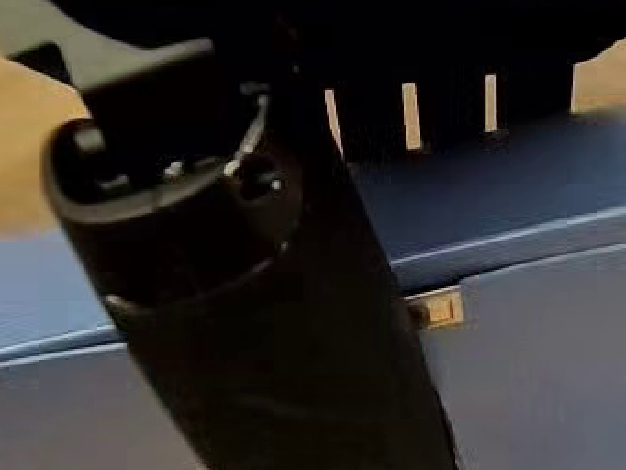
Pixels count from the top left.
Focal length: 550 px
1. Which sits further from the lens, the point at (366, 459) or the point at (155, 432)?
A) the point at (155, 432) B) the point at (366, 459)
A) the point at (155, 432)
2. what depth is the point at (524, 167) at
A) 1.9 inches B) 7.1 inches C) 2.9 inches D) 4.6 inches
C) 2.9 inches
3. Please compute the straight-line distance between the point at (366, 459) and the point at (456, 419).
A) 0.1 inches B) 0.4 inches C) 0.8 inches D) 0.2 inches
C) 0.8 inches
